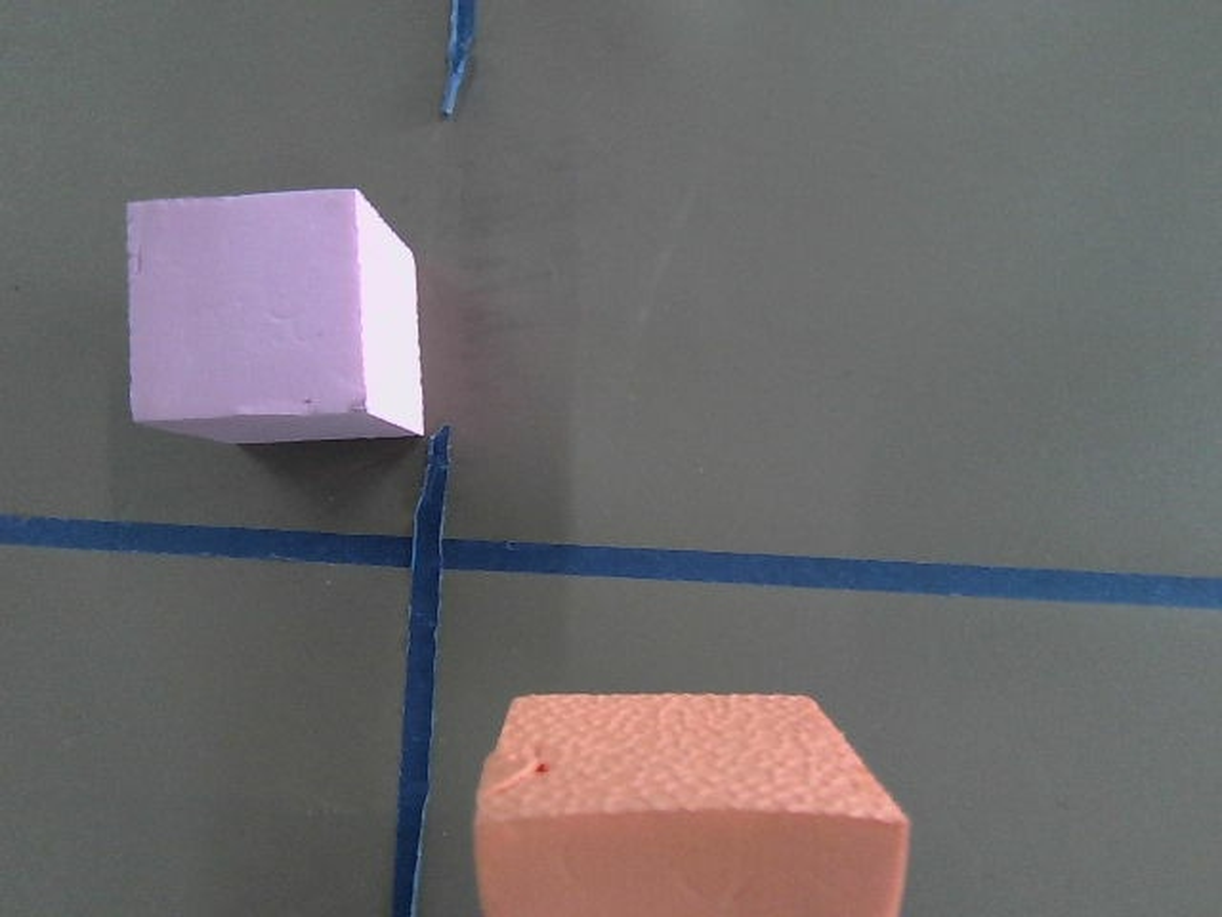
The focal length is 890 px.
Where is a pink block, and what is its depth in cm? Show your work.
Pixel: (273, 300)
Edges: (131, 322), (415, 310)
Size in pixels = sqrt((415 - 131)^2 + (322 - 310)^2) = 284 px
Physical size: about 8.1 cm
Depth = focal length * physical size / size in pixels = 890 * 8.1 / 284 = 25.4 cm
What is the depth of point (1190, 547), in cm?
28.1
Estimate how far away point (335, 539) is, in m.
0.286
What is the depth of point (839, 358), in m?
0.288
